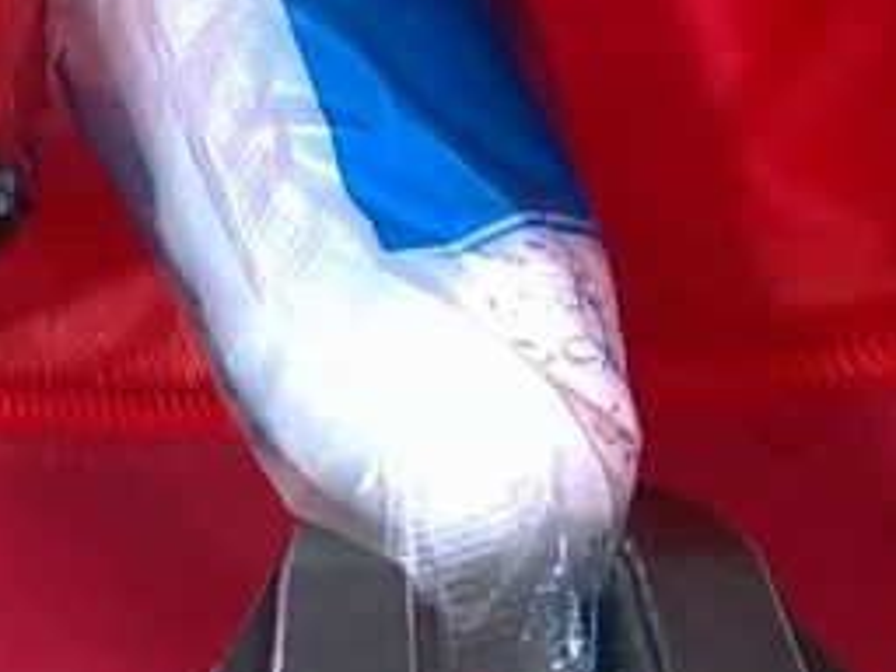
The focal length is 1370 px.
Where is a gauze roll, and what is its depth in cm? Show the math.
Location: (288, 26)
Edges: (242, 414), (594, 235)
Apparent size = sqrt((594 - 242)**2 + (414 - 235)**2) = 395 px
Actual size ~ 2.4 cm
Depth = focal length * actual size / apparent size = 1370 * 2.4 / 395 = 8.3 cm
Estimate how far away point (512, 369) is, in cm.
7.6
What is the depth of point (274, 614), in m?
0.07
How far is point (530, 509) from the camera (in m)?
0.07
